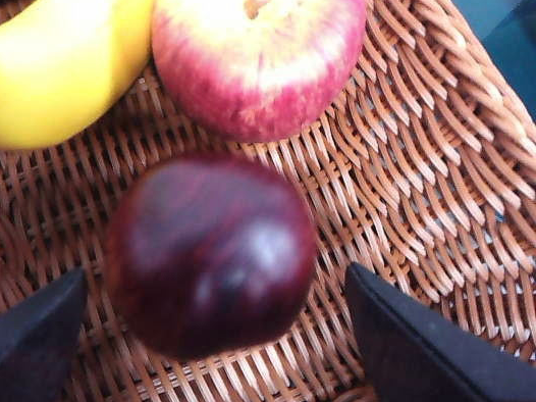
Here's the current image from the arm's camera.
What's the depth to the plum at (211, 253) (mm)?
111 mm
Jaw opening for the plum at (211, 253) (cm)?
5.8 cm
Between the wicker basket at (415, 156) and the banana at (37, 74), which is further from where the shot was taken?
the wicker basket
